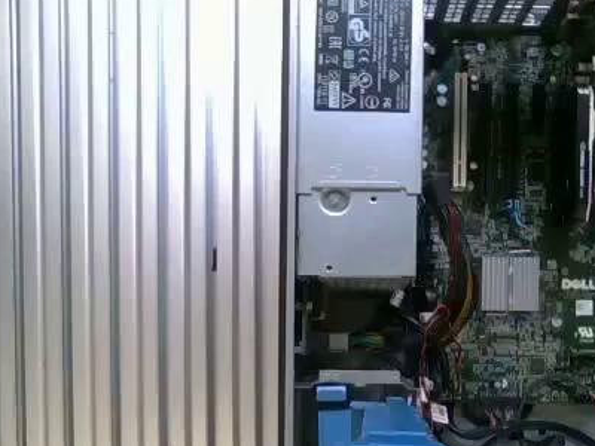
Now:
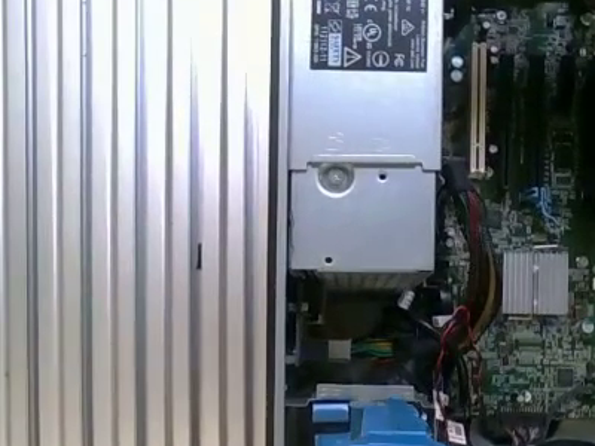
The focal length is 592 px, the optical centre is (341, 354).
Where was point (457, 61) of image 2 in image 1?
[442, 88]
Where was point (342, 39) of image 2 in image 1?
[340, 85]
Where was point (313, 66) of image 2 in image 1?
[316, 108]
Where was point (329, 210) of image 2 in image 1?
[330, 226]
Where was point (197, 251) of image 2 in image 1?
[212, 255]
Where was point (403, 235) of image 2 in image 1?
[391, 247]
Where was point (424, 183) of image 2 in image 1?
[408, 204]
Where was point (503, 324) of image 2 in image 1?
[482, 320]
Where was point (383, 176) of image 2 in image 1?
[373, 198]
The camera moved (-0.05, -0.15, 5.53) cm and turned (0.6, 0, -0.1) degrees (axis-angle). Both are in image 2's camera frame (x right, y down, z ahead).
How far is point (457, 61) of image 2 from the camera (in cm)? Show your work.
Match in image 1: (442, 88)
Lens distortion: small
With the camera's turn undone = (442, 88) rotated by (-0.6, 0, 0.1) degrees = (442, 96)
Disparity in y = 96 − 61 = 35 px
Pixels from centre = 96 − 354 = -258 px
Depth = (focal length × move down − pixels from centre × move ahead) / disparity = (592 × (-0.15) − (-258) × 5.53) / 35 = (-88.8 − (-1426.74)) / 35 = 1337.94 / 35 = 38.2 cm
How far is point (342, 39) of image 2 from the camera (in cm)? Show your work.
Match in image 1: (340, 85)
Lens distortion: small
With the camera's turn undone = (340, 85) rotated by (-0.6, 0, 0.1) degrees = (340, 92)
Disparity in y = 92 − 39 = 53 px
Pixels from centre = 92 − 354 = -262 px
Depth = (focal length × move down − pixels from centre × move ahead) / disparity = (592 × (-0.15) − (-262) × 5.53) / 53 = (-88.8 − (-1448.86)) / 53 = 1360.06 / 53 = 25.7 cm
